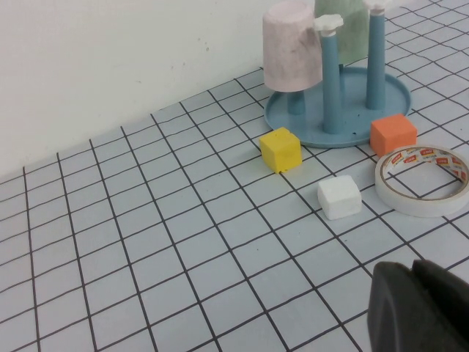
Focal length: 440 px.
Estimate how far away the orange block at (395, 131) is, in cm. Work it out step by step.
Physical span: about 4.8 cm
Endpoints: (370, 141), (413, 125)
Span in pixels = sqrt((413 - 370)^2 + (141 - 125)^2) = 46 px
Depth = focal length * physical span / span in pixels = 440 * 4.8 / 46 = 45.9 cm
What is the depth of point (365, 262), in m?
0.402
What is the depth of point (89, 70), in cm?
61.0
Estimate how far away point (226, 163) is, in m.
0.550
